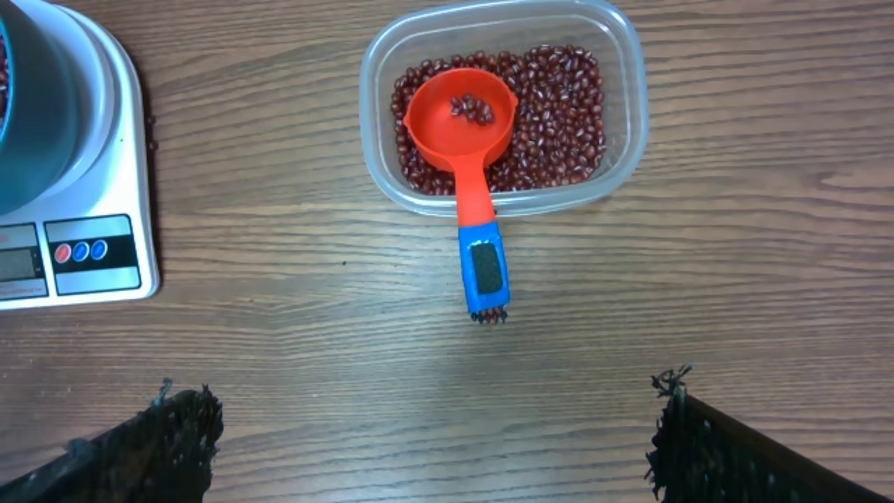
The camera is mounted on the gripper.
(1) so is the blue bowl at [38, 133] left of the tool tip or what
Solution: yes
(2) Using the camera on my hand, how far up or down is the blue bowl at [38, 133] from where I point (m)? A rough figure will do.
Solution: About 0.02 m up.
(3) How far should the fingers shift up or down, in the wrist frame, to be in line with the red scoop at [444, 132] (m)? A rough figure will do.
Solution: A correction of 0.02 m up.
(4) If you want to line up with the white scale at [76, 236], is it a left or a right move?
Solution: Left, judging by the image.
(5) What is the projected distance from the fingertips to the blue bowl at [38, 133] along the approach direction (m)? A rough figure will do.
Solution: The blue bowl at [38, 133] is 0.20 m ahead.
(6) From this vantage point, how far off is the white scale at [76, 236] (m)? A rough figure will do.
Solution: 0.33 m from the camera.
(7) What advance is still needed to bring the fingertips level with the red scoop at [444, 132] (m)? A rough figure will do.
Solution: It's 0.23 m.
